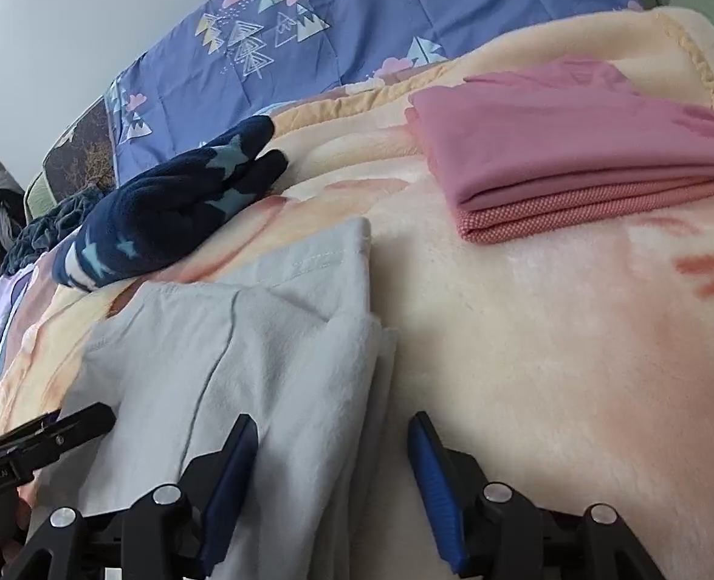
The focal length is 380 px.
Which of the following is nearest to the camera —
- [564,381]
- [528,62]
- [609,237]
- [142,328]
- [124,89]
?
[564,381]

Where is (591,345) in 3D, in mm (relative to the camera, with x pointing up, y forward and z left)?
(-14, 92, -68)

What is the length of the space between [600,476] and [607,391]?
23 millimetres

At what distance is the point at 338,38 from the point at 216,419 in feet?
2.92

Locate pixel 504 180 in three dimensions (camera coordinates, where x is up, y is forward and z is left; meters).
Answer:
(0.042, 0.129, -0.055)

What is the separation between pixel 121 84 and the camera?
931 millimetres

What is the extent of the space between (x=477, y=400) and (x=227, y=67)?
1053 mm

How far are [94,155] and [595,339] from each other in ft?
5.04

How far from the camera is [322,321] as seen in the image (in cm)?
13.4

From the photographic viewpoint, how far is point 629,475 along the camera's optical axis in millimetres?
62

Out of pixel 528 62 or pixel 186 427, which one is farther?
pixel 528 62

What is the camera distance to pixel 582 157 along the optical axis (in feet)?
0.40

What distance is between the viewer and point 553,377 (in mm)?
92

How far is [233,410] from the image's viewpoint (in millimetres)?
123

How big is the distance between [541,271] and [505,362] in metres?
0.04

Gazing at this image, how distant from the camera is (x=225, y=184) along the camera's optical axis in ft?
1.05

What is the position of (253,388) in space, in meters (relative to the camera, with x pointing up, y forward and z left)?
(-0.035, 0.126, 0.037)

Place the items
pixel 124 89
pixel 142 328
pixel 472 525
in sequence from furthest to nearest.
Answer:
pixel 124 89 > pixel 142 328 > pixel 472 525

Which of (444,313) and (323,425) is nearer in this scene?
(323,425)

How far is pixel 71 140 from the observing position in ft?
3.51

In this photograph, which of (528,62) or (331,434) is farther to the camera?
(528,62)

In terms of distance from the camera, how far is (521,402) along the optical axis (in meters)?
0.09
